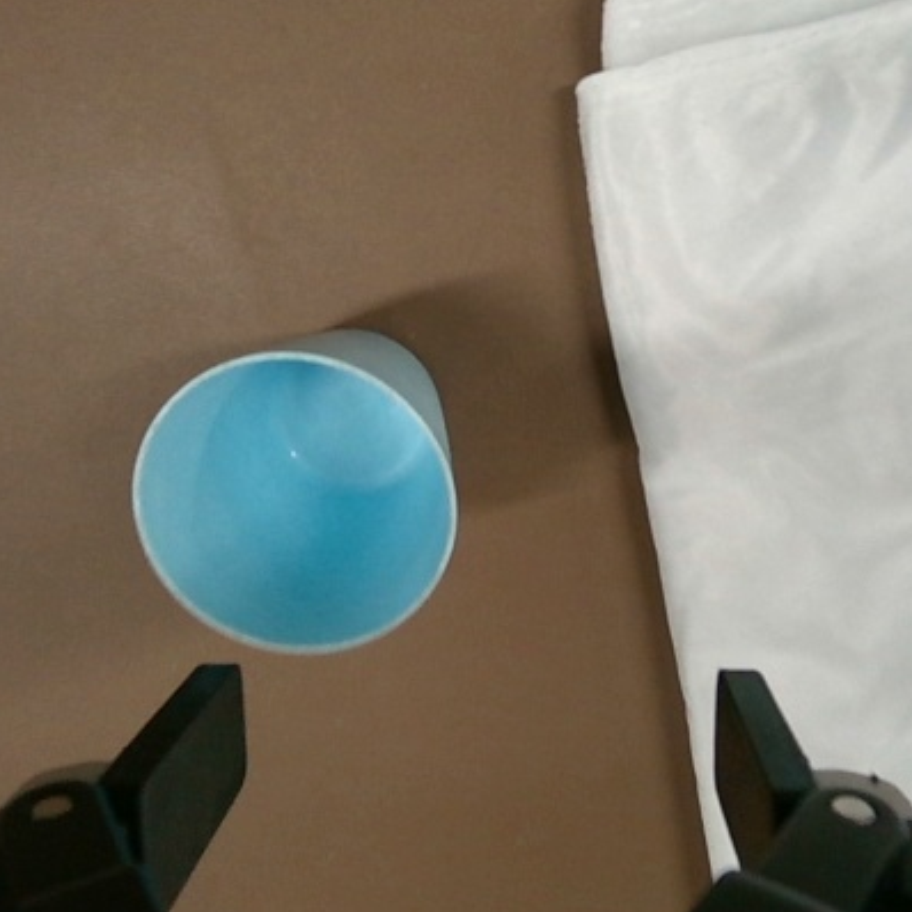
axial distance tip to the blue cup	4.9 inches
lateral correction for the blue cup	left: 2.7 inches
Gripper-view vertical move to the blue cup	up
